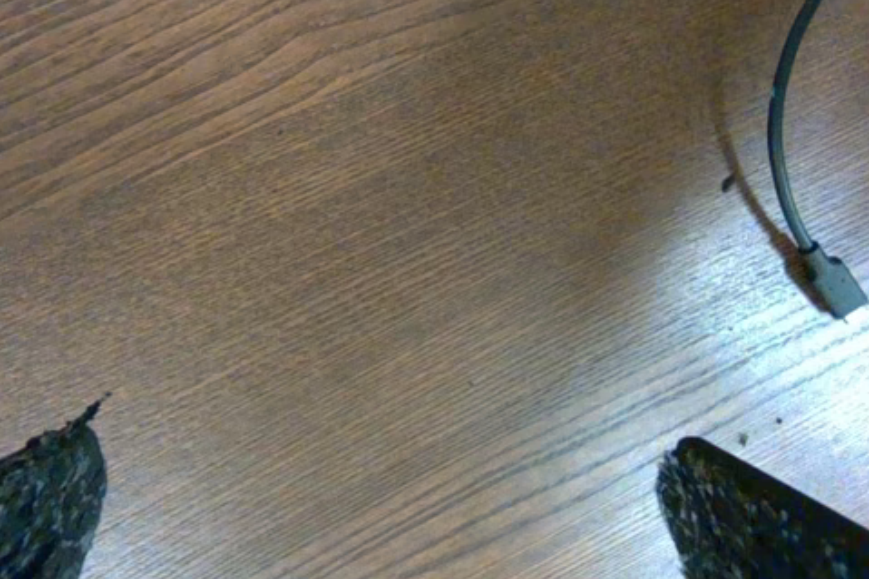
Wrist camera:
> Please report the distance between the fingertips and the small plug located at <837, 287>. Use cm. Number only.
19.7
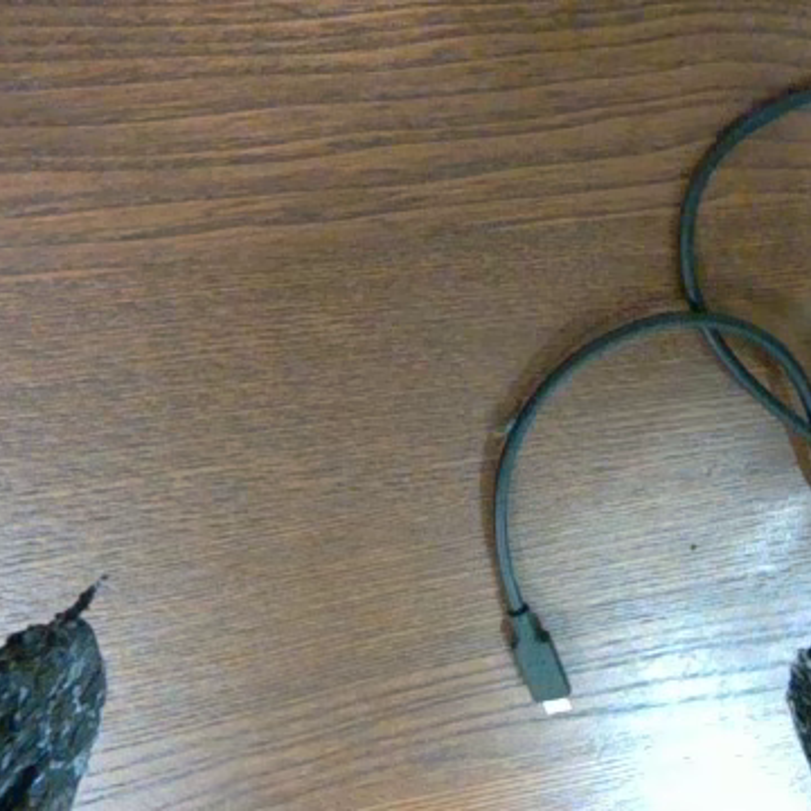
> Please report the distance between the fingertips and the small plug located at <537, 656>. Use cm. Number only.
13.7
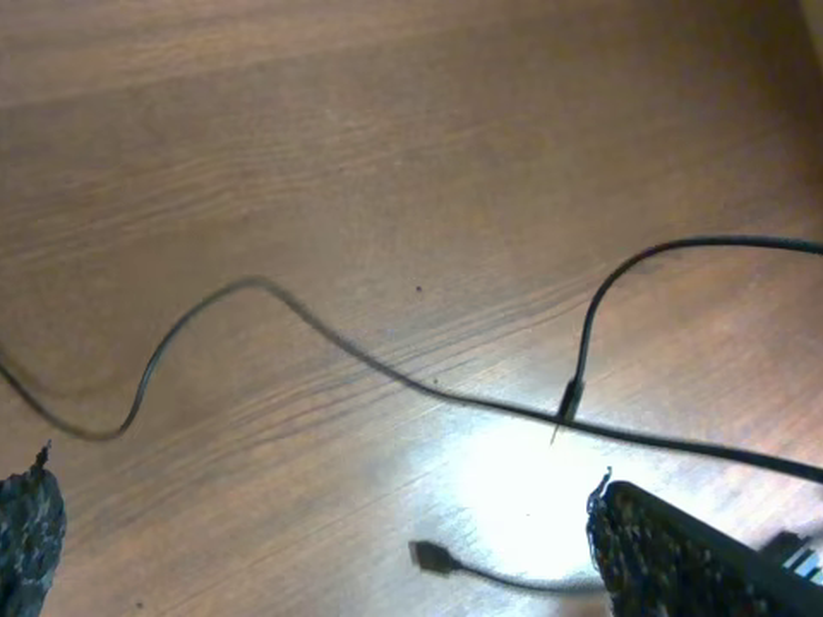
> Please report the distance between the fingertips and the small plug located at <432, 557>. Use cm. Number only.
37.4
